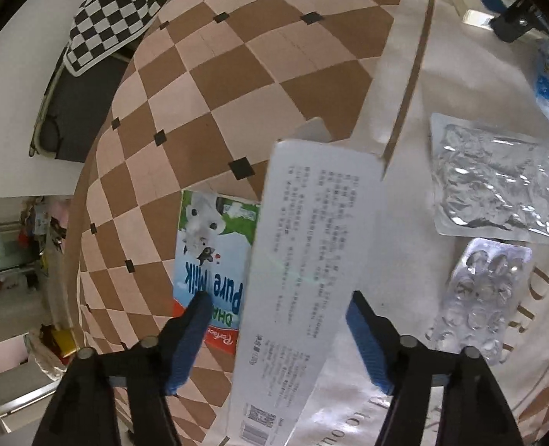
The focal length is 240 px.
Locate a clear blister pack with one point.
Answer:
(481, 300)

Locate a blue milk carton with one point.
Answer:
[213, 263]

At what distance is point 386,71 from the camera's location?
10.2cm

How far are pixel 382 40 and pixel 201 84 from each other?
0.127m

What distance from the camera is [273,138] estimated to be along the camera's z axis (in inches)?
5.02

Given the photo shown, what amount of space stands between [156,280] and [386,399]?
0.192 metres

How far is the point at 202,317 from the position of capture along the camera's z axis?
3.84 inches

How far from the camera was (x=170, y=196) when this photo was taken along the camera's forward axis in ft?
0.518

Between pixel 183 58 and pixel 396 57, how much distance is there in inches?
6.31

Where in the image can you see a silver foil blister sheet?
(496, 185)

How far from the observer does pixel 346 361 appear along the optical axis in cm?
11.9

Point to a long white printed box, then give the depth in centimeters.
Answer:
[302, 270], 9.7 centimeters

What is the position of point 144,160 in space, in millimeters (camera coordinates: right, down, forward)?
(-106, -51, 168)

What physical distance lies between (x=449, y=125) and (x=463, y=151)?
0.016 metres

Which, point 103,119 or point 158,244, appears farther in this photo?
point 103,119

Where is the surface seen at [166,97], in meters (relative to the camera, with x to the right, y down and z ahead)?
(-0.087, -0.102, 0.158)

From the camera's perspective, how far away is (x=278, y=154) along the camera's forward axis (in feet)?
0.317

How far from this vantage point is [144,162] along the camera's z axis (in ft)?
0.553

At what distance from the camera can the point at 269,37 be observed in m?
0.125

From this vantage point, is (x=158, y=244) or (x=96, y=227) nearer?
(x=158, y=244)
